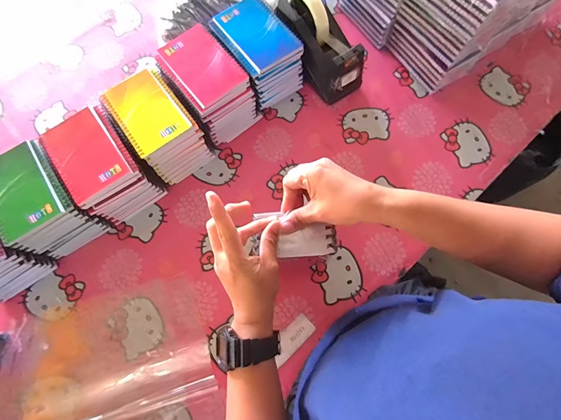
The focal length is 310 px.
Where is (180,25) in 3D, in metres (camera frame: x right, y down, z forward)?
(-0.189, -0.348, 0.582)

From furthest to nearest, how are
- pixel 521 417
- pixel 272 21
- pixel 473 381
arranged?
pixel 272 21
pixel 473 381
pixel 521 417

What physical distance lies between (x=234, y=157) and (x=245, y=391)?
14.09 inches

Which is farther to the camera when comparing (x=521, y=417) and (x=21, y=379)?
(x=21, y=379)

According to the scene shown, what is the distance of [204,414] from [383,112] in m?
0.55

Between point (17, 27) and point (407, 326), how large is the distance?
2.945 ft

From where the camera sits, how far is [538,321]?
20.3cm

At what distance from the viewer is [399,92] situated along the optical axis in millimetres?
557

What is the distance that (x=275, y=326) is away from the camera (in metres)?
0.45

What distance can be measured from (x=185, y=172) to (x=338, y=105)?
0.30 metres

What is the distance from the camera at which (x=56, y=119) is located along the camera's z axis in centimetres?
56.6

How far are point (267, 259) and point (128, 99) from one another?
1.076ft

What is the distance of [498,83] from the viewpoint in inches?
22.06

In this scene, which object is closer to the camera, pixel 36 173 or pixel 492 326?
pixel 492 326

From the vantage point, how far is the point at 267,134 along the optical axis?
1.787 feet

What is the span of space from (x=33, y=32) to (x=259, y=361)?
777 millimetres

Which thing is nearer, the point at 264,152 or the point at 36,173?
the point at 36,173

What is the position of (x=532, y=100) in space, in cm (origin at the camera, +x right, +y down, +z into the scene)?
(44.3, -19.4, 54.3)

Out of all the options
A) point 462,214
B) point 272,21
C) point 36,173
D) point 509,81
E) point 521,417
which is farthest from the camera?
point 509,81

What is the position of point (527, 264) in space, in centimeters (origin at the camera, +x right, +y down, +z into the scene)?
(23.8, 5.3, 29.7)

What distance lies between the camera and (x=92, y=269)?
48.4 centimetres

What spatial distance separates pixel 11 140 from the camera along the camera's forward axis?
1.819 ft

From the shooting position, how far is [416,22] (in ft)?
1.66
